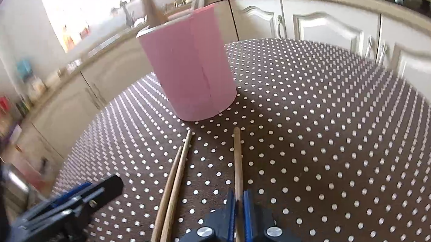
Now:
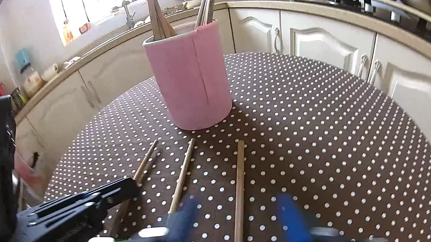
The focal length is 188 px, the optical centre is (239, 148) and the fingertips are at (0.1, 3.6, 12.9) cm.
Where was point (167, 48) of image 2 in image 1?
[162, 36]
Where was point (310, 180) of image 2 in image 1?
[324, 167]
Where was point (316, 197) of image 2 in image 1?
[331, 186]
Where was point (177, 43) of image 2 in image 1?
[172, 30]
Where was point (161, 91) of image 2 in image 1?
[160, 83]
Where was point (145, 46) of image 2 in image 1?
[139, 37]
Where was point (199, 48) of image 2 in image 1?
[195, 34]
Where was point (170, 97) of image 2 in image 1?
[169, 87]
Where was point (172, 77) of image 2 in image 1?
[169, 66]
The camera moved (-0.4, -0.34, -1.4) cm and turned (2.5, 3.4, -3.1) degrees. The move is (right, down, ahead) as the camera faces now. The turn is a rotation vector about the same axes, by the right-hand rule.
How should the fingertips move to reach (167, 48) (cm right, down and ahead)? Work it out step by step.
Match in image 1: (162, 36)
Lens distortion: too large to triangulate
Depth by eye ≈ 14.1 cm
Right of the camera ≈ -6.4 cm
Down from the camera ≈ -8.9 cm
From the fingertips = (right, down, depth) − fingertips = (-6.4, -8.9, 14.1) − (0.1, 3.6, 12.9) = (-6.5, -12.5, 1.2) cm
Between the fingers? no
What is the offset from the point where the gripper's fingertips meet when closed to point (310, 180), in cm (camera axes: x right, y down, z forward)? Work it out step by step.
Match in image 1: (324, 167)
Lens distortion: small
Corrected for the turn = (324, 167) rotated by (-2.5, -3.4, 3.1) degrees = (310, 179)
Disparity in y = 179 − 180 = -1 px, too small to triangulate
Depth by eye ≈ 15.1 cm
Right of the camera ≈ 6.1 cm
Down from the camera ≈ 2.8 cm
From the fingertips = (right, down, depth) − fingertips = (6.1, 2.8, 15.1) − (0.1, 3.6, 12.9) = (6.0, -0.8, 2.2) cm
Between the fingers? no
